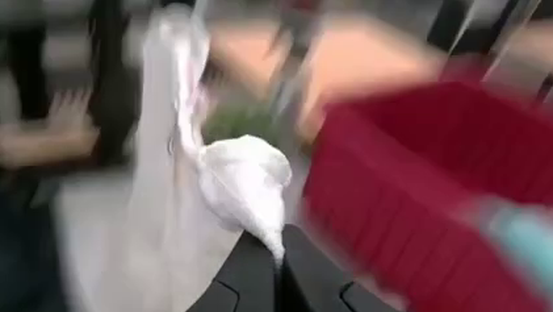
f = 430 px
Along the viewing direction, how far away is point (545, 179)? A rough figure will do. Looks like 77 cm.
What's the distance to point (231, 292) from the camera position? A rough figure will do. 7 cm.
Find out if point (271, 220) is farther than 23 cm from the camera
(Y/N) N
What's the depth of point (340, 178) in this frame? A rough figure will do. Around 63 cm.
